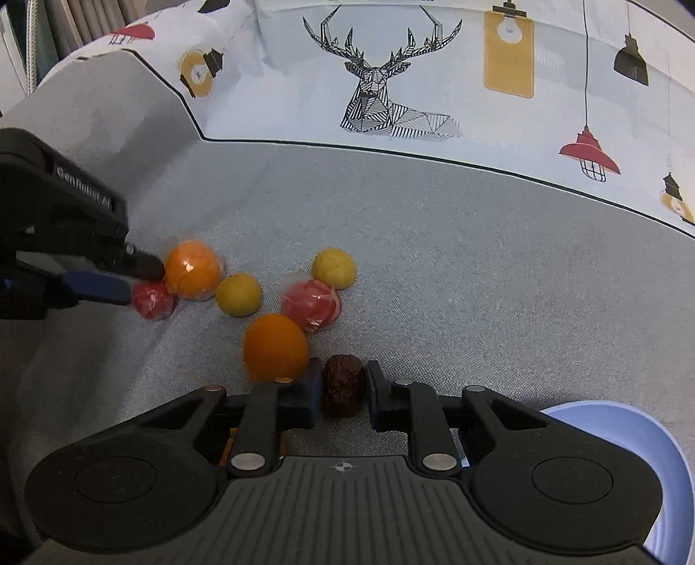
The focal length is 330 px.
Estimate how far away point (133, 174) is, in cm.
24.3
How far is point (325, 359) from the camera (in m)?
0.180
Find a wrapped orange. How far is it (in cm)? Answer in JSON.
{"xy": [193, 276], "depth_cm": 19.0}
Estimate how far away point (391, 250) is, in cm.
22.0
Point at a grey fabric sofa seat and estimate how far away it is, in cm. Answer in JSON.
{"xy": [456, 270], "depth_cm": 20.6}
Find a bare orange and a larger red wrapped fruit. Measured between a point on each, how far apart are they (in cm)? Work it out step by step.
Bare orange: at (274, 346), depth ≈ 15.8 cm
Larger red wrapped fruit: at (311, 304), depth ≈ 17.5 cm
Gap in the image plane ≈ 2.6 cm
Depth gap = 17.5 − 15.8 = 1.7 cm
Straight-line distance = √(gap in the image plane² + depth gap²) = √(2.6² + 1.7²) = 3.1 cm
